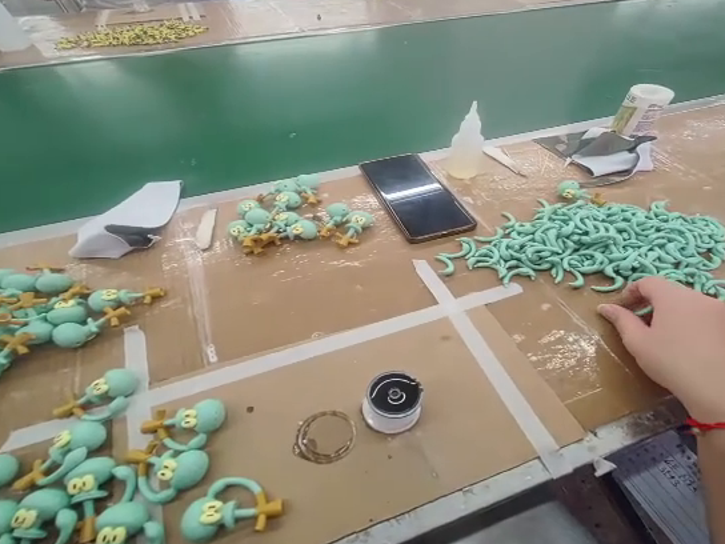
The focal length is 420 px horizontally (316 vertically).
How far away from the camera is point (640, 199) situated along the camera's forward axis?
0.442 metres

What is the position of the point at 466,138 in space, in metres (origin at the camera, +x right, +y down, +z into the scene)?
(0.113, -0.192, 0.432)

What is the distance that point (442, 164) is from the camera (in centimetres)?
49.1

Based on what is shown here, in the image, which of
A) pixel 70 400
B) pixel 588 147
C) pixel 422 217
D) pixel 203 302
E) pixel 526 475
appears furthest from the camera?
pixel 588 147

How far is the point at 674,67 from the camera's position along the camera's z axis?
1295mm

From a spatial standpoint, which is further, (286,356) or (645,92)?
(645,92)

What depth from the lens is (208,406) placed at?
0.306 meters

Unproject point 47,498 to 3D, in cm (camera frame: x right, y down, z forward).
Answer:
(-18.2, 17.2, 28.3)

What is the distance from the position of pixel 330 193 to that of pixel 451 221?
0.476 feet

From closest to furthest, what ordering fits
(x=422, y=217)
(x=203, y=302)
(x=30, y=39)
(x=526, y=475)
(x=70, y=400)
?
(x=526, y=475) → (x=70, y=400) → (x=203, y=302) → (x=422, y=217) → (x=30, y=39)

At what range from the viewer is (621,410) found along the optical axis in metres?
0.303

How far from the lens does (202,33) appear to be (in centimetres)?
87.2

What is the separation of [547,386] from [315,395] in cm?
17.0

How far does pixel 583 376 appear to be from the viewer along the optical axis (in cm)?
32.0

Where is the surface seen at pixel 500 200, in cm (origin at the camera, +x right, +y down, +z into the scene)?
(15.4, -10.7, 45.1)

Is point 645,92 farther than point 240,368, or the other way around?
point 645,92

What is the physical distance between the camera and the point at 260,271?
0.407 metres

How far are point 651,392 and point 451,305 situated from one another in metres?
0.169

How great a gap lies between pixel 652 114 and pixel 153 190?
24.04 inches

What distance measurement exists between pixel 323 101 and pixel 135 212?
1.074 m

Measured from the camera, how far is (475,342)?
1.109ft

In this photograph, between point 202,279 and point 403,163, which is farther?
point 403,163

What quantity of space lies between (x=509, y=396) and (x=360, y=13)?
1158 millimetres
